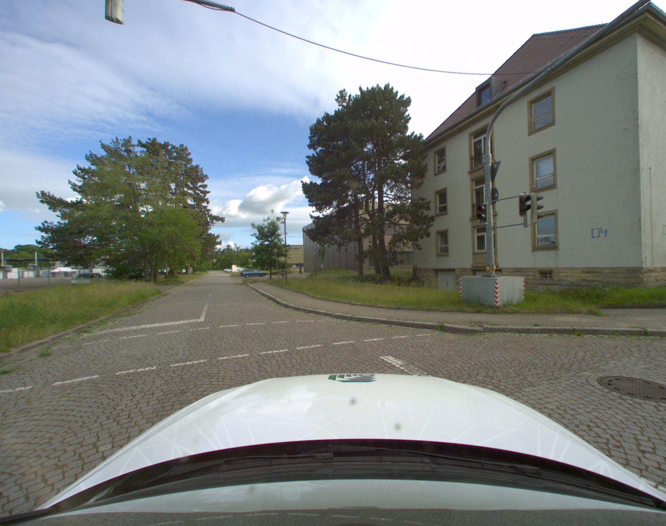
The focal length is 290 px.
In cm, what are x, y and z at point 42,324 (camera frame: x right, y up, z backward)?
(-724, -154, -756)

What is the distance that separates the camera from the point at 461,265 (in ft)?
72.3

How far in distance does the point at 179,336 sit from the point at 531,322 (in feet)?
27.8

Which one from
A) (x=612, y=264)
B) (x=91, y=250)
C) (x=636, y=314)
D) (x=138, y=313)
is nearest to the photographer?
(x=636, y=314)

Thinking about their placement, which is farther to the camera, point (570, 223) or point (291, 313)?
point (570, 223)

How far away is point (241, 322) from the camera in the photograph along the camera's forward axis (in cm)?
833

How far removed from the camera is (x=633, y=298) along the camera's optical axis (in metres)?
10.3

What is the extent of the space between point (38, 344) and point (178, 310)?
16.5ft

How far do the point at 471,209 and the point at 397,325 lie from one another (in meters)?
16.6

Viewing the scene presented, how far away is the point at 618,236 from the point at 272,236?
1094 inches

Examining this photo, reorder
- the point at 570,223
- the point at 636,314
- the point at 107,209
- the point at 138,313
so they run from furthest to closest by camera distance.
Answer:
the point at 107,209 > the point at 570,223 > the point at 138,313 > the point at 636,314

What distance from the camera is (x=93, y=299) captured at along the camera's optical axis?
1222 cm

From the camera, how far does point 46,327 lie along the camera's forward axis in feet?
24.6

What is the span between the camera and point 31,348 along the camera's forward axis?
20.4 ft

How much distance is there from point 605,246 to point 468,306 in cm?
1052

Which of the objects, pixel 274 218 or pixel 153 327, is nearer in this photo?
pixel 153 327

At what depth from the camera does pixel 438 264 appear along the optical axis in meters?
24.5

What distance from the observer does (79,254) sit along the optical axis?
115ft

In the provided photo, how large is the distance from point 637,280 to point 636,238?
192 centimetres

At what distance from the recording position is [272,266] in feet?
103

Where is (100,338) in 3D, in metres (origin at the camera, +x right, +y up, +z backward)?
(-5.66, -1.82, -7.30)

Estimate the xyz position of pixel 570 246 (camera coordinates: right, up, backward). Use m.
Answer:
(12.96, 0.86, -14.87)
